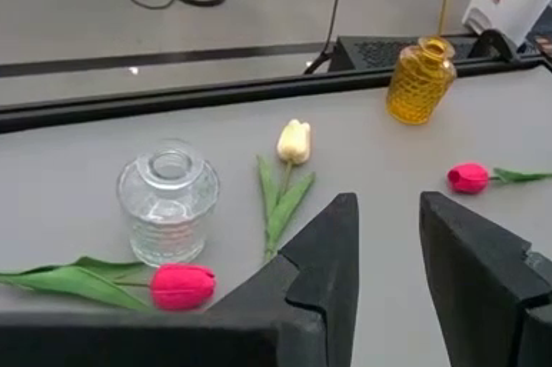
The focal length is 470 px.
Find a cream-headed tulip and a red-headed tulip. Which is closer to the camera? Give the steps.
Cream-headed tulip: at (292, 142), depth ≈ 47.0 cm
Red-headed tulip: at (179, 286), depth ≈ 33.8 cm
Depths: 33.8 < 47.0
Closer: red-headed tulip
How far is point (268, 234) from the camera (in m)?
0.41
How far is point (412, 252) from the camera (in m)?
0.45
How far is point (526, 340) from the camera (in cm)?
5.6
